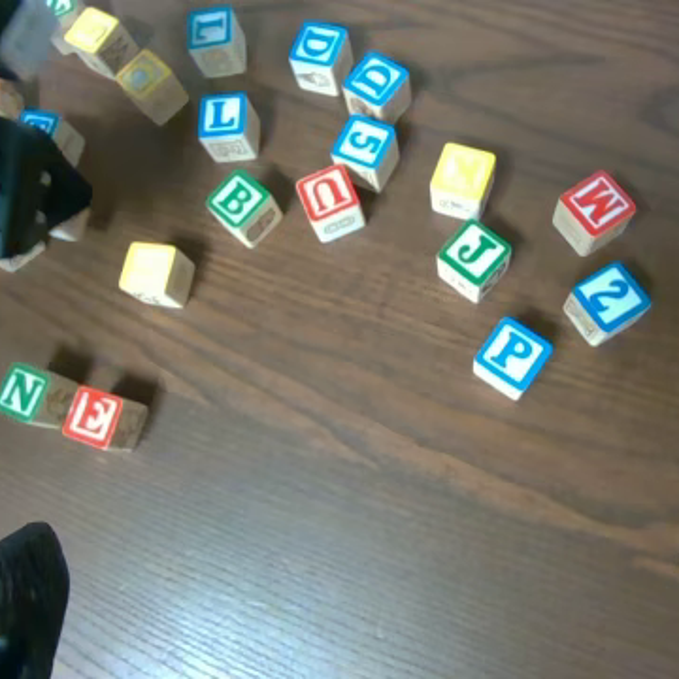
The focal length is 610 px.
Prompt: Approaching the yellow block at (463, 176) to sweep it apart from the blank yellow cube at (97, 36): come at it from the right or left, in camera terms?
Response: left

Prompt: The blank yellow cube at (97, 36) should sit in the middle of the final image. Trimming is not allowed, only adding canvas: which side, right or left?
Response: left

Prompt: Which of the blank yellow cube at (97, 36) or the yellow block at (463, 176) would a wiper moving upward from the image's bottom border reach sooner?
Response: the yellow block

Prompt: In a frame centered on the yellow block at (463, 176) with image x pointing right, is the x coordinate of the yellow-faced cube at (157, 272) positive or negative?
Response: negative

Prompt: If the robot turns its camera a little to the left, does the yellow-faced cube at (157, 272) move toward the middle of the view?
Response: yes

